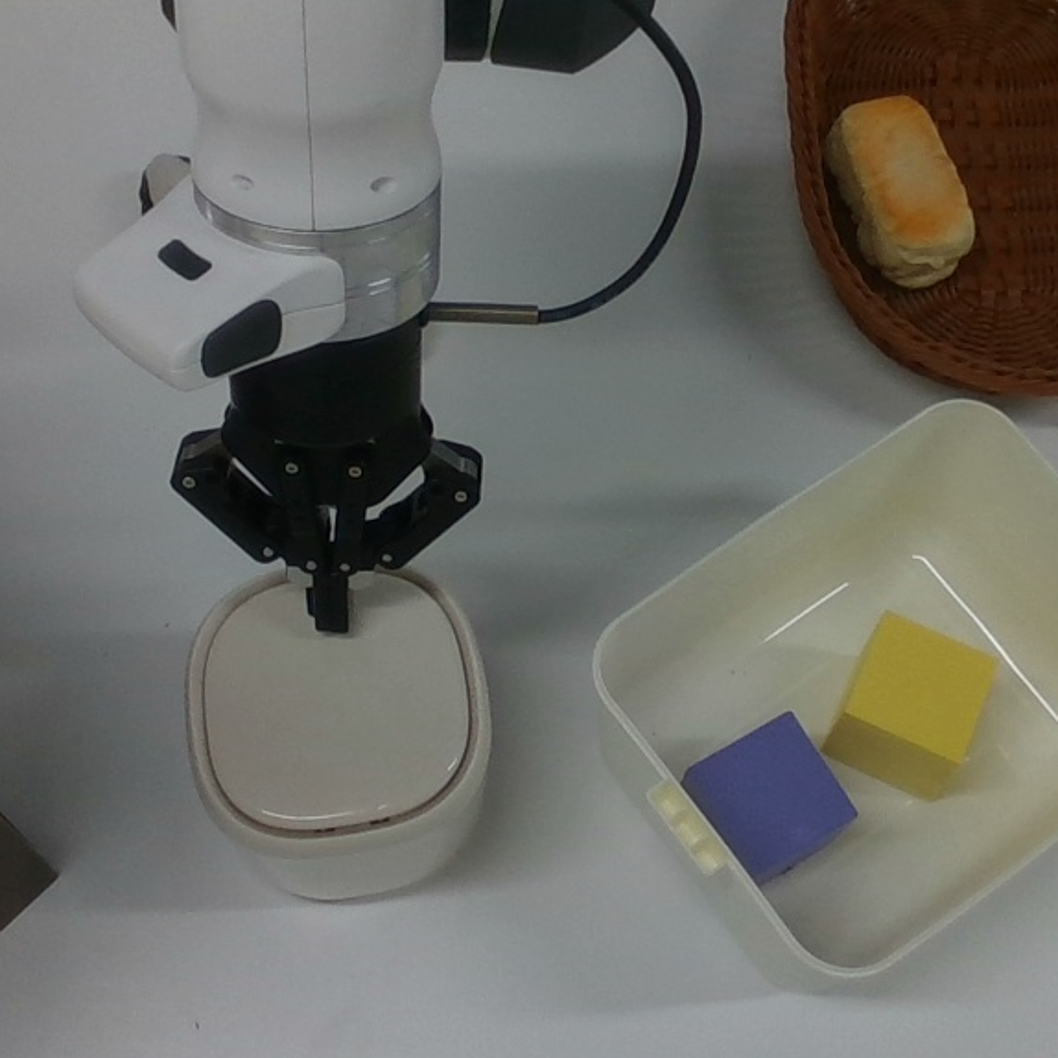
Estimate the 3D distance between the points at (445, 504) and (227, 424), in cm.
9.3
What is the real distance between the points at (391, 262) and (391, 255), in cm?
0.3
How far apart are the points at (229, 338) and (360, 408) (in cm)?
7.6
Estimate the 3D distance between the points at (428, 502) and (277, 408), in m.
0.088
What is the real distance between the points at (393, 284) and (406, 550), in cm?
14.9
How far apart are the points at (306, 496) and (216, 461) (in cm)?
4.0
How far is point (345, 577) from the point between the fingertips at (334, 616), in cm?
3.5
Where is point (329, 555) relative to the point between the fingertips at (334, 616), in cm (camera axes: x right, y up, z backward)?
0.1, 2.8, 2.4
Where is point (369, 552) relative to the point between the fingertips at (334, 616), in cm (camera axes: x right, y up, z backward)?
1.9, 3.0, 3.7
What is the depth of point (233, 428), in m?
0.646
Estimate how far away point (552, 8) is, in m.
0.586
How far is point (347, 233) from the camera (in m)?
0.548
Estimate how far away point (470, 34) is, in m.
0.599
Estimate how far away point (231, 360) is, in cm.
55.2
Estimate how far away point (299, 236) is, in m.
0.545
